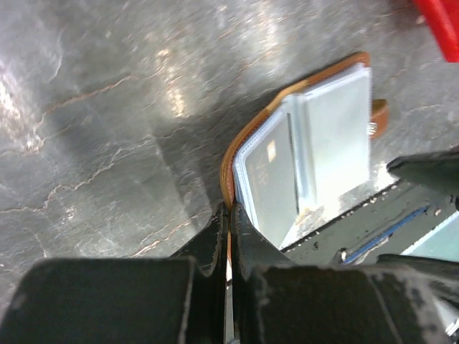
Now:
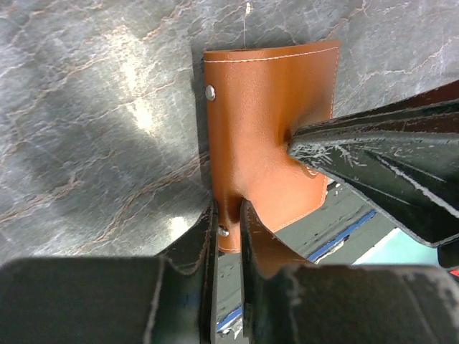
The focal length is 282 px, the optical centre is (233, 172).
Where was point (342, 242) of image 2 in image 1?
[387, 238]
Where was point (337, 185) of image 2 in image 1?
[384, 193]
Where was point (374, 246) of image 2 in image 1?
[413, 244]
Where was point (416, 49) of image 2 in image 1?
[447, 88]
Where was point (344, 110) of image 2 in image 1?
[390, 138]
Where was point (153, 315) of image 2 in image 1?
on the gripper
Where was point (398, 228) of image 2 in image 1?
[435, 230]
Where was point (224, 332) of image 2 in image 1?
hidden
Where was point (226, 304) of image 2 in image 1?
hidden
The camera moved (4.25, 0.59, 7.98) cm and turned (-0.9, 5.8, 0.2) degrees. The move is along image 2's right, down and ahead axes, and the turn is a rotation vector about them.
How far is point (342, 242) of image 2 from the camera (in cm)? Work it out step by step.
In image 1: (387, 238)
Lens distortion: small
With the camera's turn undone = (387, 238) rotated by (0.9, -5.8, -0.2) degrees = (352, 230)
Disparity in y = 230 - 242 = -12 px
Pixels from centre = 230 - 172 = 58 px
Depth = (focal length * move down - pixels from centre * move ahead) / disparity = (282 * 0.59 - 58 * 7.98) / (-12) = (166.38 - 462.84) / (-12) = -296.46 / (-12) = 24.7 cm
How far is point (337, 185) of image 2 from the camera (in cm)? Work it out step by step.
In image 1: (384, 193)
Lens distortion: small
With the camera's turn undone = (384, 193) rotated by (0.9, -5.8, -0.2) degrees = (349, 187)
Disparity in x = 349 - 337 = 12 px
Pixels from centre = 349 - 233 = 116 px
Depth = (focal length * move right - pixels from centre * move ahead) / disparity = (282 * 4.25 - 116 * 7.98) / 12 = (1198.5 - 925.68) / 12 = 272.82 / 12 = 22.7 cm
